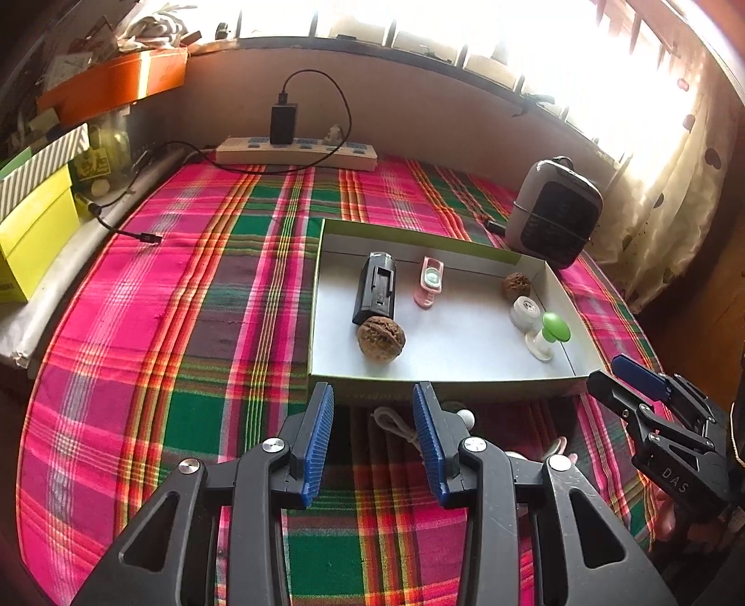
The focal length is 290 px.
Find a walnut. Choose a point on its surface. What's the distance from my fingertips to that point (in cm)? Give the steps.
Where the fingertips would meet: pixel (371, 391), depth ≈ 13.1 cm
Walnut: pixel (381, 344), depth ≈ 17.4 cm
Forward = object depth - fingertip depth = 17.4 - 13.1 = 4.3 cm
Right of the fingertips ≈ 0.6 cm
Down from the fingertips ≈ -1.8 cm
Distance = sqrt(forward^2 + right^2 + down^2) = sqrt(4.3^2 + 0.6^2 + (-1.8)^2) = 4.7 cm
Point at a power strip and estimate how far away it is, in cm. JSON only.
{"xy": [296, 152], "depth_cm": 36.6}
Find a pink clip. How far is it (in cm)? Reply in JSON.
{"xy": [430, 281], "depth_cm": 22.0}
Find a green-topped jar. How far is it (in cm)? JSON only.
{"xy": [550, 333], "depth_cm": 20.5}
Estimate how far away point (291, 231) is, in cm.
26.2
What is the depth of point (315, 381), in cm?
13.6
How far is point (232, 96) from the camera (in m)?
0.353
